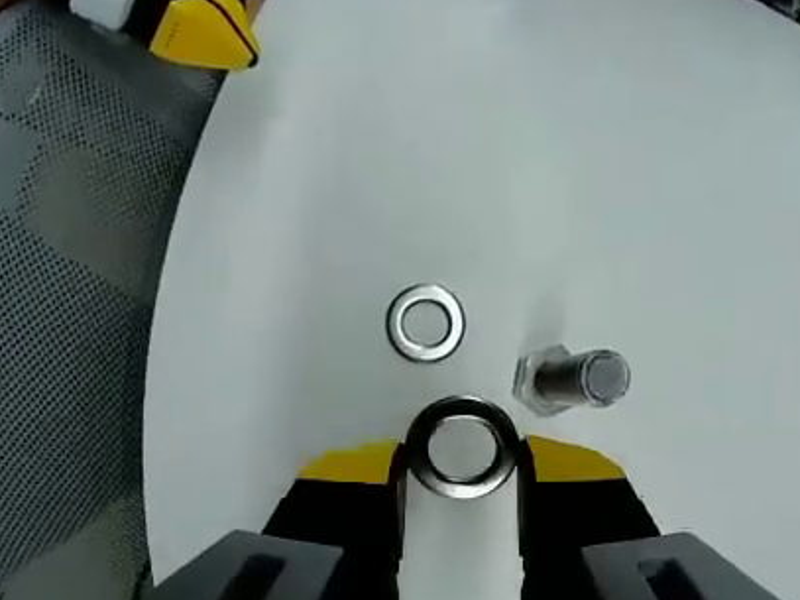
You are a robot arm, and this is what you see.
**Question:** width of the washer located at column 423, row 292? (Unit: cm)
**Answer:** 3.6 cm

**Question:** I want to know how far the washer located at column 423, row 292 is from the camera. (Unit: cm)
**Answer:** 19.2 cm

